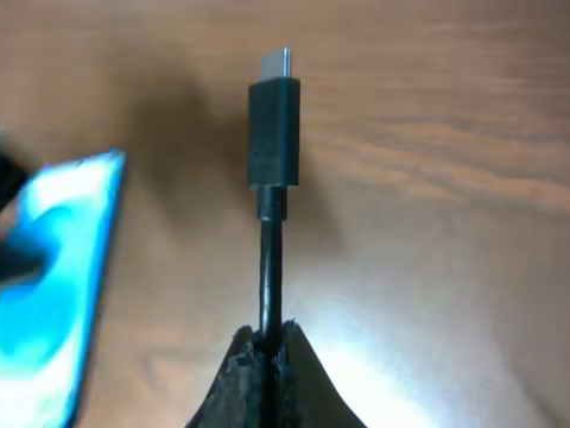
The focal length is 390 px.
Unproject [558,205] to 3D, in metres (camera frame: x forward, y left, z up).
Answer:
(0.254, -0.172, 0.006)

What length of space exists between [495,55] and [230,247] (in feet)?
0.833

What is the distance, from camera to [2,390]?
0.191m

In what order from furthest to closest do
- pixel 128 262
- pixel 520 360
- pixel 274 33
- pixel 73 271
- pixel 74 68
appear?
pixel 74 68 → pixel 128 262 → pixel 274 33 → pixel 520 360 → pixel 73 271

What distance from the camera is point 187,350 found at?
369mm

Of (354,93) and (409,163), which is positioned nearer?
(409,163)

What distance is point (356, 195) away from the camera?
0.309m

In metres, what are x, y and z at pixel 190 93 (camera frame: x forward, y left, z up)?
(0.386, 0.097, 0.123)

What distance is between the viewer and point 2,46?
1.780 ft

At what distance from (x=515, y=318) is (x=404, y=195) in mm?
107

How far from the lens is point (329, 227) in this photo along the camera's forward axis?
316mm

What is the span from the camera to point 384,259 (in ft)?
0.975

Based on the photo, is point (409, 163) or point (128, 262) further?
point (128, 262)

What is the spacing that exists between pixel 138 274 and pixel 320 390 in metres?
0.375

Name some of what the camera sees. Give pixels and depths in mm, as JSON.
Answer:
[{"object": "charger", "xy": [273, 119], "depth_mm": 91}]

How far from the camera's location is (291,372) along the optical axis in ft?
0.230

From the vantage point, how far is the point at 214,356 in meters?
0.356

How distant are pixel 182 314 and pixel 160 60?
26.9 centimetres
